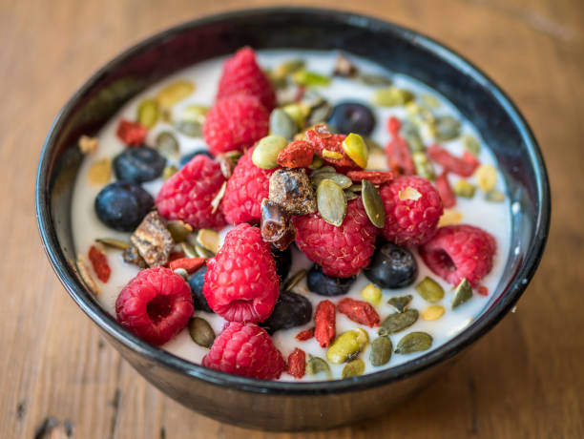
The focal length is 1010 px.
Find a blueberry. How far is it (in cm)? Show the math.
Position in the image: (123, 205)
Edges: (95, 207), (153, 203)
Apparent size = √((153 − 95)² + (207 − 203)²) = 58 px
Actual size ≈ 1.5 cm
Depth = focal length × actual size / apparent size = 1010 × 1.5 / 58 = 26.1 cm
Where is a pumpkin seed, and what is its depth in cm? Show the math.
Position in the image: (373, 203)
Edges: (364, 179), (382, 227)
Apparent size = √((382 − 364)² + (227 − 179)²) = 51 px
Actual size ≈ 1.2 cm
Depth = focal length × actual size / apparent size = 1010 × 1.2 / 51 = 23.8 cm
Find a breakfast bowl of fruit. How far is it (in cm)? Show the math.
Position in the image: (292, 211)
Edges: (36, 207), (548, 219)
Apparent size = √((548 − 36)² + (219 − 207)²) = 512 px
Actual size ≈ 12.9 cm
Depth = focal length × actual size / apparent size = 1010 × 12.9 / 512 = 25.4 cm
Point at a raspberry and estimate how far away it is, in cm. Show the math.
Position in the image: (242, 277)
Edges: (240, 321), (244, 223)
Apparent size = √((244 − 240)² + (321 − 223)²) = 98 px
Actual size ≈ 2.3 cm
Depth = focal length × actual size / apparent size = 1010 × 2.3 / 98 = 23.7 cm
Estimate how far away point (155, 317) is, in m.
0.245
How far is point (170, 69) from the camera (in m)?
0.301
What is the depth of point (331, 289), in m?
0.250
